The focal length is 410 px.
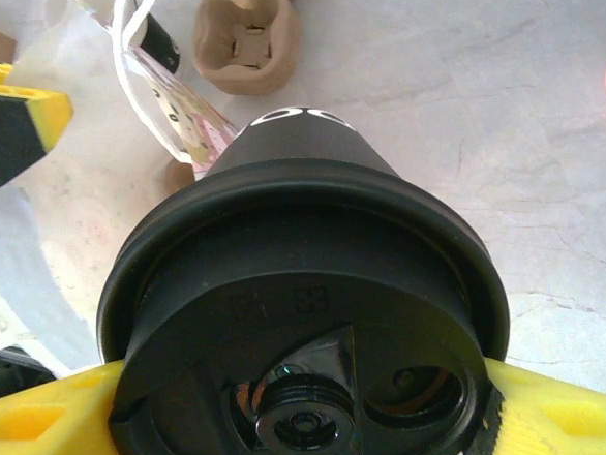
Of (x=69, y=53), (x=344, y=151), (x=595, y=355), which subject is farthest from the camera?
(x=595, y=355)

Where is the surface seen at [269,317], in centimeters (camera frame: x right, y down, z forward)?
(-0.6, 1.5, 6.7)

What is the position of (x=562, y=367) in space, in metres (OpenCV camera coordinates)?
(0.250, 0.136, 0.395)

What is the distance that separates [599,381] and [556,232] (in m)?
0.145

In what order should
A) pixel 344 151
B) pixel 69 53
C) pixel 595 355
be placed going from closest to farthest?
pixel 344 151
pixel 69 53
pixel 595 355

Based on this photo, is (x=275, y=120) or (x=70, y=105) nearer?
(x=275, y=120)

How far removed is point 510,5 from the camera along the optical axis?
42.6 cm

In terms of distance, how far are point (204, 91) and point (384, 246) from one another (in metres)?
0.492

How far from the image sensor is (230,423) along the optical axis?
7.8 centimetres

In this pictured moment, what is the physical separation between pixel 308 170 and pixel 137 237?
1.41 inches

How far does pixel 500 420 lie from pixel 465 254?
30 millimetres

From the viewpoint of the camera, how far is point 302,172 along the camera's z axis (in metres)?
0.074

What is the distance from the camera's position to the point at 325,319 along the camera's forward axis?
0.068 meters

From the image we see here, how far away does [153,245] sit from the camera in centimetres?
7.7

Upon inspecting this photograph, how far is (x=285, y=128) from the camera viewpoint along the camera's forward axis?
12.1cm

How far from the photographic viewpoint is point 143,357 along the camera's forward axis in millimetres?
70

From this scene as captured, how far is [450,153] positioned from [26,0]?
2.138 feet

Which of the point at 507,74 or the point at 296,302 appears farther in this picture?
the point at 507,74

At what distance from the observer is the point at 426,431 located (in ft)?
0.274

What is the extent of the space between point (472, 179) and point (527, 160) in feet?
0.183

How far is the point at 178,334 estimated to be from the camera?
0.068 meters

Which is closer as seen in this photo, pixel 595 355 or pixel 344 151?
pixel 344 151

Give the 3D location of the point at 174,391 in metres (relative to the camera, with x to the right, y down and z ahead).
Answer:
(-0.024, 0.030, 0.074)
